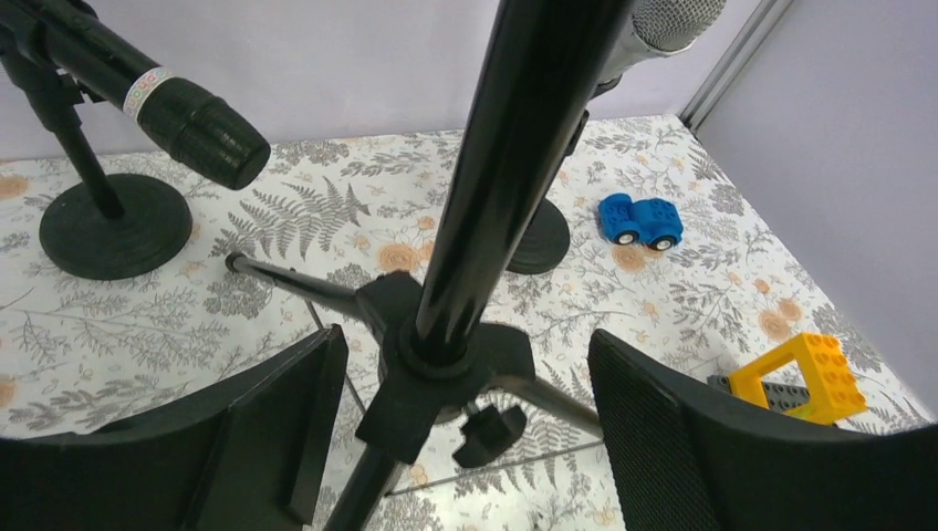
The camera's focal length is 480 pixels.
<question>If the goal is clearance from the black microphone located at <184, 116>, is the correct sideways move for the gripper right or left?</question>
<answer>right</answer>
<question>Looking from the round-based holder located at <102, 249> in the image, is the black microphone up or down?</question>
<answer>up</answer>
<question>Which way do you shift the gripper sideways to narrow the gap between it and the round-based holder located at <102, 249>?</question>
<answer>left</answer>
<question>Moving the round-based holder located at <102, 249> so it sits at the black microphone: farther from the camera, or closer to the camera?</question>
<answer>closer</answer>
